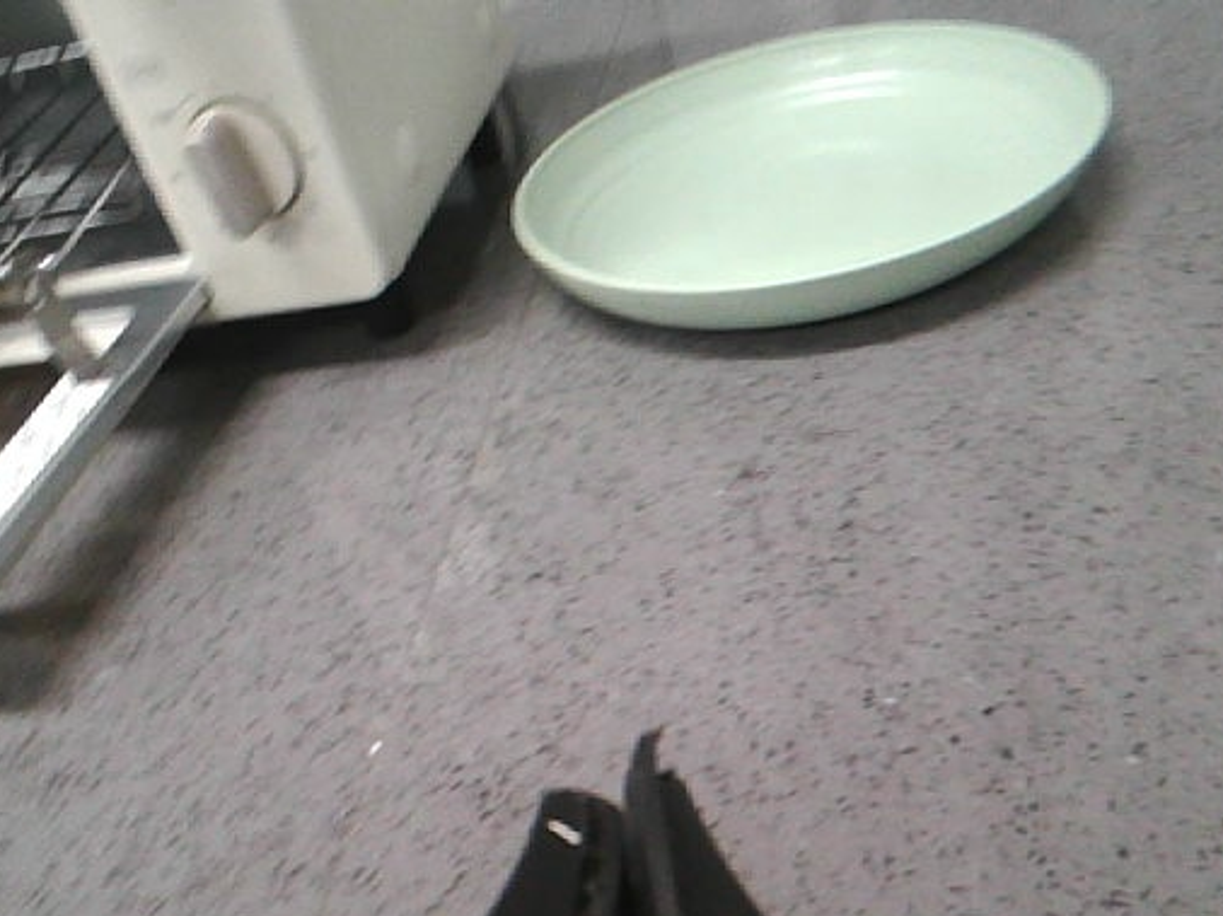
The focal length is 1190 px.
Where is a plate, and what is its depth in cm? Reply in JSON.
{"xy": [820, 175], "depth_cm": 43.6}
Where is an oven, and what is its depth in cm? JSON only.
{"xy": [192, 163], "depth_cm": 35.0}
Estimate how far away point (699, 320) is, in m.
0.361
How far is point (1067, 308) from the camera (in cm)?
34.1
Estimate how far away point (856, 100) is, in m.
0.460
